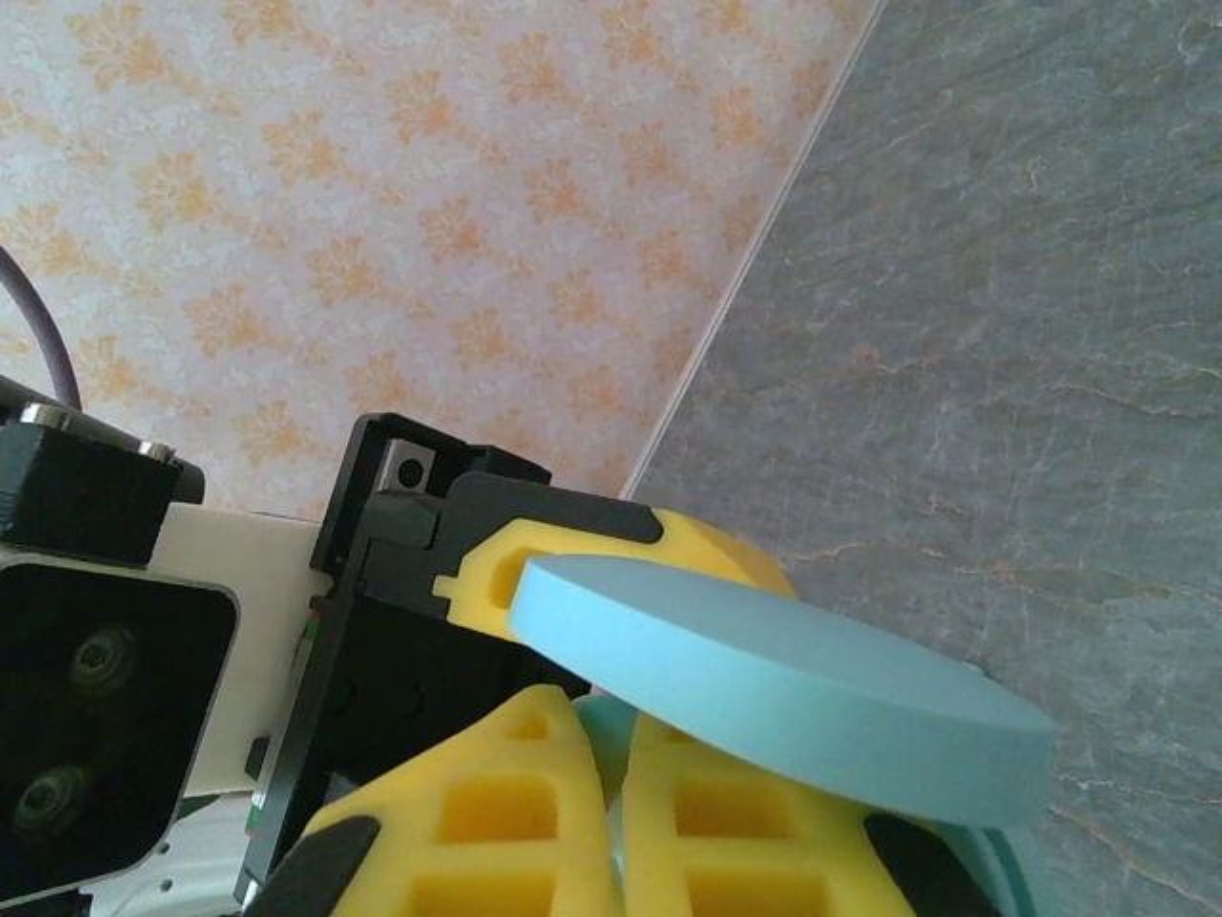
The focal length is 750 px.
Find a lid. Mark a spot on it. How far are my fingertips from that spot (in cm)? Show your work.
Where the fingertips would meet: pixel (621, 733), depth ~ 9.3 cm
Lid: pixel (808, 692), depth ~ 5.7 cm
Forward = object depth - fingertip depth = 5.7 - 9.3 = -3.6 cm
Right of the fingertips ~ 1.4 cm
Down from the fingertips ~ -1.7 cm
Distance = sqrt(forward**2 + right**2 + down**2) = sqrt((-3.6)**2 + 1.4**2 + (-1.7)**2) = 4.2 cm
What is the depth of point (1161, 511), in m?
0.32
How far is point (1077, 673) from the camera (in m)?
0.33
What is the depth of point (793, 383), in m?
0.54
